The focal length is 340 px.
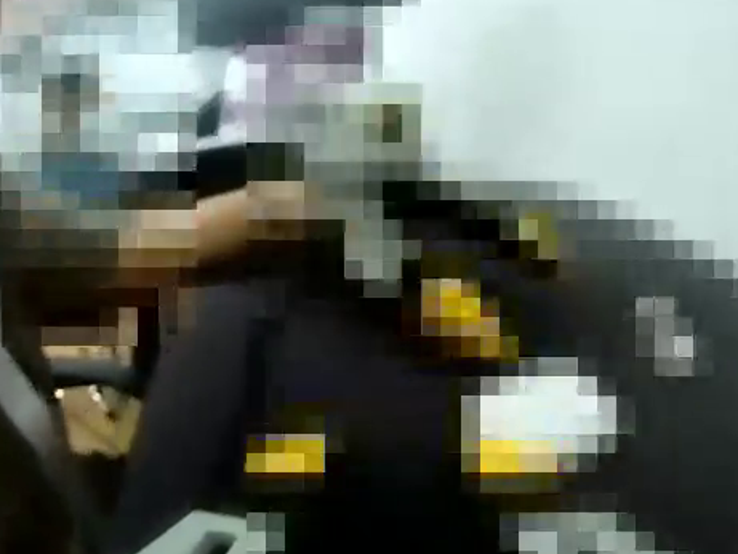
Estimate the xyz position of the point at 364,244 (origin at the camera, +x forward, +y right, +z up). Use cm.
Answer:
(19.8, -0.3, 1.9)

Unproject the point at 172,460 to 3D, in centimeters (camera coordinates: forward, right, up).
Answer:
(10.7, -8.3, -7.4)

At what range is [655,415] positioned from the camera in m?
0.112

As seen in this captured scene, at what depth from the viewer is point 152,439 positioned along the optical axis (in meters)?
0.114

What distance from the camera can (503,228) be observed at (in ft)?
0.699

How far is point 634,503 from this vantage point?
0.075 meters

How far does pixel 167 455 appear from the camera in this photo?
0.355 ft

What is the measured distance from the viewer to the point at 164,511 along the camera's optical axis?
0.277ft

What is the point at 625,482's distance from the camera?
8.6 centimetres

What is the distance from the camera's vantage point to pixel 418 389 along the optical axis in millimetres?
140

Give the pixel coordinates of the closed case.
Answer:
(541, 415)
